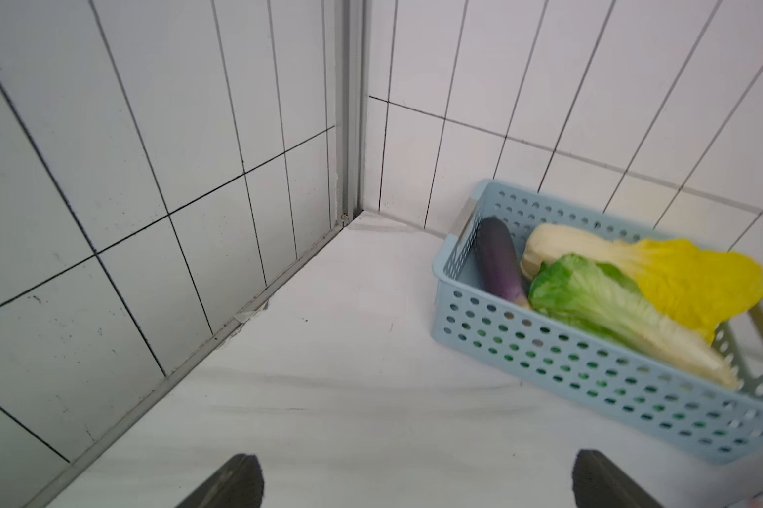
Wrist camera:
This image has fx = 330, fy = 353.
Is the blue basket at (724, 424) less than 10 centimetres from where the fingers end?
No
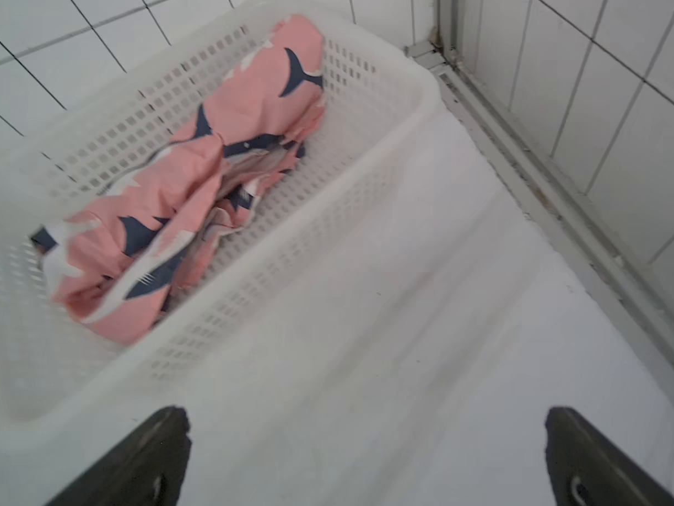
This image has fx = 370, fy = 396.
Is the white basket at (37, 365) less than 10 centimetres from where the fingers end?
No
